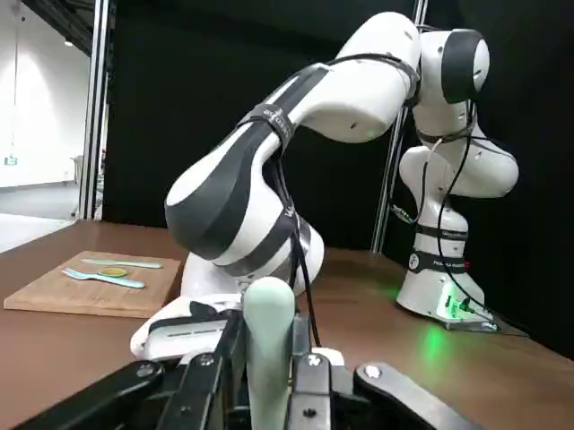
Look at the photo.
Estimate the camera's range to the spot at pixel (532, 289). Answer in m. The camera depth at the spot at pixel (532, 289) is 0.756 meters.
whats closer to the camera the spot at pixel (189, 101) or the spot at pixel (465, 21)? Looking at the spot at pixel (189, 101) and the spot at pixel (465, 21), what sits nearer the lens is the spot at pixel (465, 21).
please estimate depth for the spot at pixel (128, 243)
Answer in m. The spot at pixel (128, 243) has a depth from the camera of 1.045 meters.
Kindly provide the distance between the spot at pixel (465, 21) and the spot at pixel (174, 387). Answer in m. The straight-line distance between the spot at pixel (465, 21) and the spot at pixel (174, 387) is 1.339 meters.
